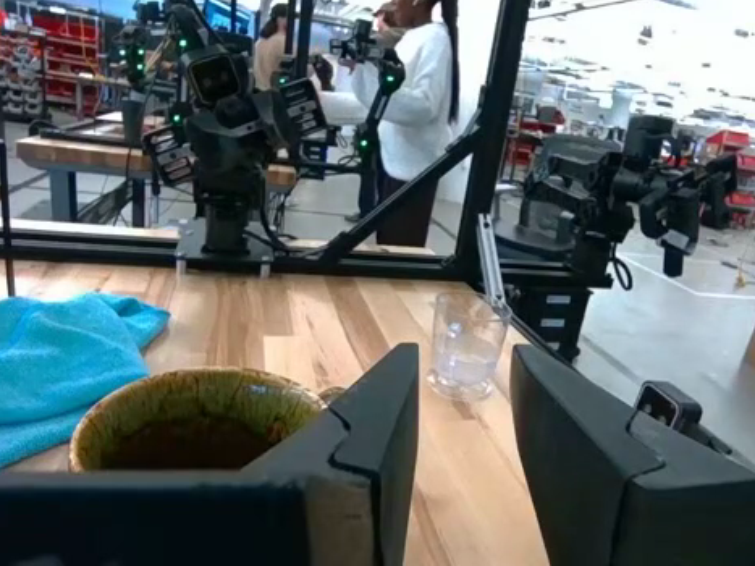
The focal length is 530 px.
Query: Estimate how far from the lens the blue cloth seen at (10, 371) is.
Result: Approximately 14.8 inches
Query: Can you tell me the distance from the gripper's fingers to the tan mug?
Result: Approximately 7.9 inches
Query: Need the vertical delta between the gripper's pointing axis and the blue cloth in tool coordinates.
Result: Down by 5.3 inches
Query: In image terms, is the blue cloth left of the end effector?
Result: Yep
